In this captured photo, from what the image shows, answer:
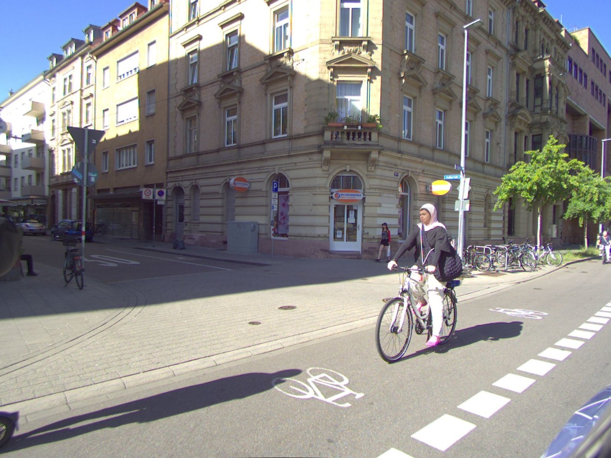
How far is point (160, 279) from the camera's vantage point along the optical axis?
10097 millimetres

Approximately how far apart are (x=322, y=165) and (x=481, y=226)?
477 inches

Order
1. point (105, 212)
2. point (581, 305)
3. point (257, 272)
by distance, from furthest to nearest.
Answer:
point (105, 212) > point (257, 272) > point (581, 305)

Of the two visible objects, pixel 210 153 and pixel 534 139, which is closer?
pixel 210 153

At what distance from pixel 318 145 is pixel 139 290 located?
10.1 meters

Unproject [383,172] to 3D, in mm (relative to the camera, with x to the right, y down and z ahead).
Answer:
(3309, -2336, 16491)

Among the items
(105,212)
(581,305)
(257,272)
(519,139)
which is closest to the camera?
(581,305)

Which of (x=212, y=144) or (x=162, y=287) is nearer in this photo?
(x=162, y=287)

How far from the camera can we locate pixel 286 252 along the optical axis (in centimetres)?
1715

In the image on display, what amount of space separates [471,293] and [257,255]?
9870 mm

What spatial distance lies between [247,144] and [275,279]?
10.4 metres

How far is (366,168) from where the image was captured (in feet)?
53.5

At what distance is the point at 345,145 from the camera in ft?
50.1

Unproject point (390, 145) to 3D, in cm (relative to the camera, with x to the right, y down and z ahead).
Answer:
(368, -351, 1685)

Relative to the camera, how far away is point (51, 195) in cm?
3650

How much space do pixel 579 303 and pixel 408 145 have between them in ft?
35.6

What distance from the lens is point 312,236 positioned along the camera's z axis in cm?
1644

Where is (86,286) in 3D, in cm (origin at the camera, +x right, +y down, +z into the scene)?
(-516, 132, 866)

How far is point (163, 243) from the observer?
74.7 ft

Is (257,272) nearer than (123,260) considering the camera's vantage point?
Yes

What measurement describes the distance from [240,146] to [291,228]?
5.31 m

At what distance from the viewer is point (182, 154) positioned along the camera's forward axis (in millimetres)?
22279

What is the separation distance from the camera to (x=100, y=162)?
29320 mm
